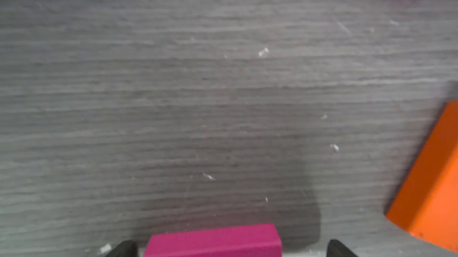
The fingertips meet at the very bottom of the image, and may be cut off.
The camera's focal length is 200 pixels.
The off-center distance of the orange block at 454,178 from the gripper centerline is 9.5cm right.
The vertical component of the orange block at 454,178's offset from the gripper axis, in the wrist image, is 3.8cm up.
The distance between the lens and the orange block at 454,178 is 8.2cm.
